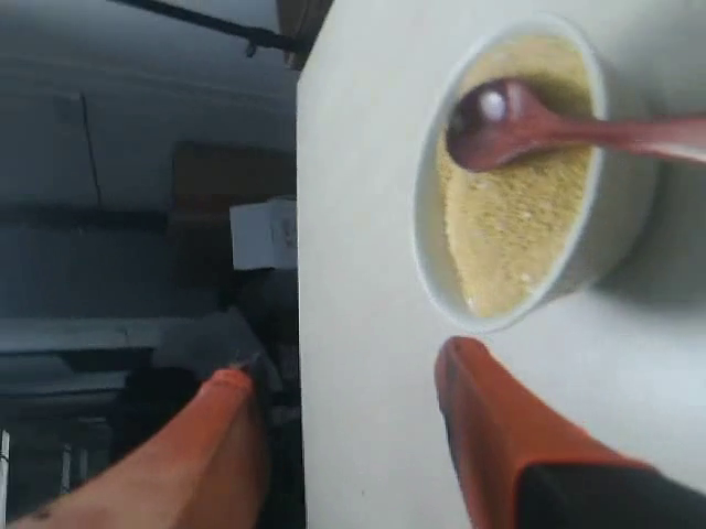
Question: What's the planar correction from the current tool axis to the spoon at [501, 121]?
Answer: 5.8 cm to the right, 4.3 cm up

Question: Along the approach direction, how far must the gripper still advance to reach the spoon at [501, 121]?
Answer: approx. 11.4 cm

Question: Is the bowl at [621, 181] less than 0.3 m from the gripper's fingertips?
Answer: yes

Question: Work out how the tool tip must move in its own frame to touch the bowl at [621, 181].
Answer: 8.6 cm to the right, 3.0 cm up, 7.0 cm forward

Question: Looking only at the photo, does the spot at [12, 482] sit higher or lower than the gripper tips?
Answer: lower

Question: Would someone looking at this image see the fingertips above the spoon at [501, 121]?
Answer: no

